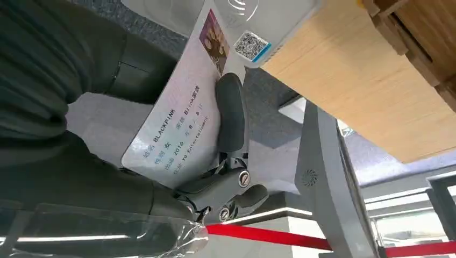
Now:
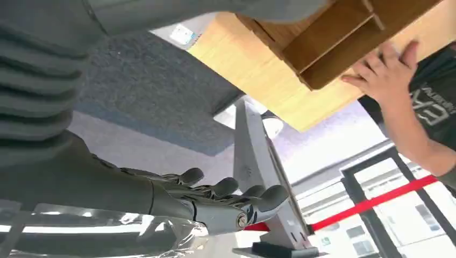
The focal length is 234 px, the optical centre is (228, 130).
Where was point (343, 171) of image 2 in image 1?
[431, 181]
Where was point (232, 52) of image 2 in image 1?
[327, 66]
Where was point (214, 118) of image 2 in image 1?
[280, 110]
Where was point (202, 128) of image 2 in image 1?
[265, 120]
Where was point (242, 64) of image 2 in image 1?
[340, 82]
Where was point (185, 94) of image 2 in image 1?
[250, 83]
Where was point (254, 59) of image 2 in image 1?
[360, 76]
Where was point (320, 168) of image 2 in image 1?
[399, 173]
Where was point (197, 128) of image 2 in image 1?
[259, 119]
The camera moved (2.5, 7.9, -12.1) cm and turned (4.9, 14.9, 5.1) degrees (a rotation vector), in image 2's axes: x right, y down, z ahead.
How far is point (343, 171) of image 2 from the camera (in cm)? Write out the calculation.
Match in image 1: (431, 181)
Lens distortion: small
Without the rotation = (431, 181) rotated by (-4.9, -14.9, -5.1) degrees = (348, 179)
Parallax in y = 179 − 171 = 8 px, too small to triangulate
Depth ≈ 322.5 cm
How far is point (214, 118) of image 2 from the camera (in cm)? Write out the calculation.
Match in image 1: (280, 110)
Lens distortion: small
Without the rotation = (280, 110) rotated by (-4.9, -14.9, -5.1) degrees = (217, 129)
Parallax in y = 129 − 118 = 11 px
Pixels from centre = 129 − 130 = -1 px
Depth = (focal length × move down − pixels from centre × move ahead) ÷ parallax = (234 × 7.9 − (-1) × (-12.1)) ÷ 11 = (1848.6 − 12.1) ÷ 11 = 1836.5 ÷ 11 = 167.0 cm
